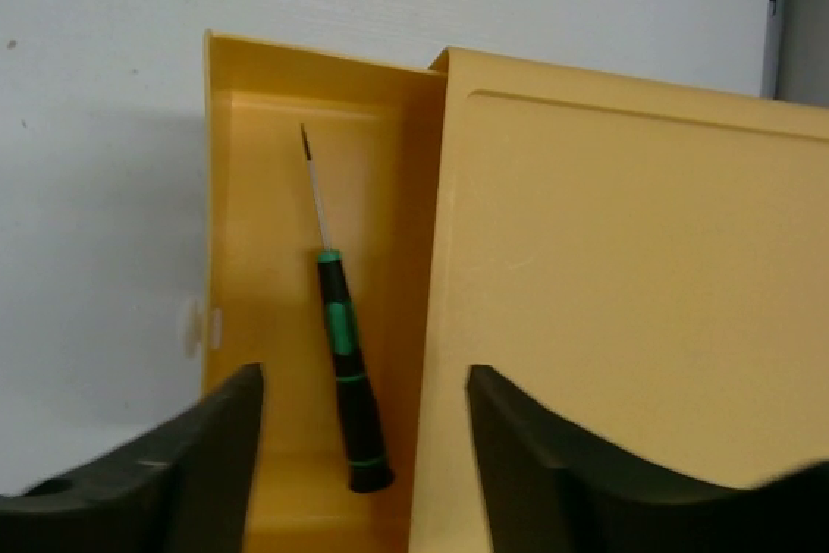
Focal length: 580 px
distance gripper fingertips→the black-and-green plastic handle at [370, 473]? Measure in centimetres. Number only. 9.0
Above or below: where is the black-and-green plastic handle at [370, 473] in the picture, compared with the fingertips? below
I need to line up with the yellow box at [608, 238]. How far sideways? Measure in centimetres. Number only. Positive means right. +8.3
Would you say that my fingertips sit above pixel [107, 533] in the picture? yes
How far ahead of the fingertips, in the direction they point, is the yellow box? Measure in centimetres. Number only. 6.0
